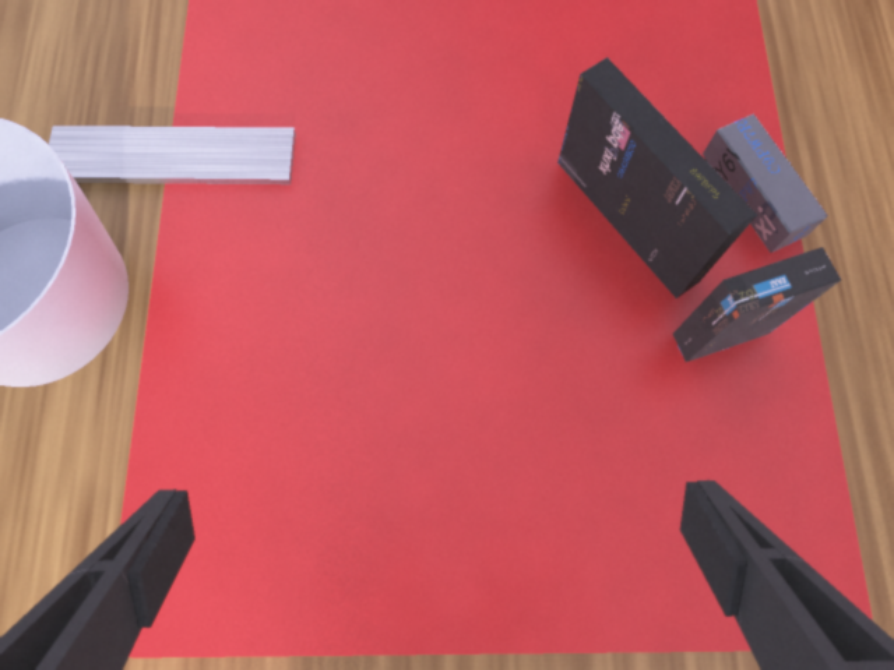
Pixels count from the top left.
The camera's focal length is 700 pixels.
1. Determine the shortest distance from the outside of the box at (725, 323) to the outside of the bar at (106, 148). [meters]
0.185
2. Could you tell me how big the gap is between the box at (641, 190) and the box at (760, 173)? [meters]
0.036
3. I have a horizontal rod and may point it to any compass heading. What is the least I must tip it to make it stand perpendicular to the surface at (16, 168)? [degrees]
9
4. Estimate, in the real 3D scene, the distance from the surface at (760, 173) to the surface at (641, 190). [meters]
0.064
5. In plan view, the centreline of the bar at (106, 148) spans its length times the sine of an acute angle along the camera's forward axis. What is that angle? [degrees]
1
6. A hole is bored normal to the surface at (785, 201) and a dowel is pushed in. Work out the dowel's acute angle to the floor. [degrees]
90
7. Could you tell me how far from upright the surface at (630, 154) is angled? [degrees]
0
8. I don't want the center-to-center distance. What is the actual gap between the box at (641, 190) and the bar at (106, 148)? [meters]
0.124
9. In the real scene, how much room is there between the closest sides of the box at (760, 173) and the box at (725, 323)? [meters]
0.027
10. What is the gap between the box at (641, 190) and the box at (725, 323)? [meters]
0.014
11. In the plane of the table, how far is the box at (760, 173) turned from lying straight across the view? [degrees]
64
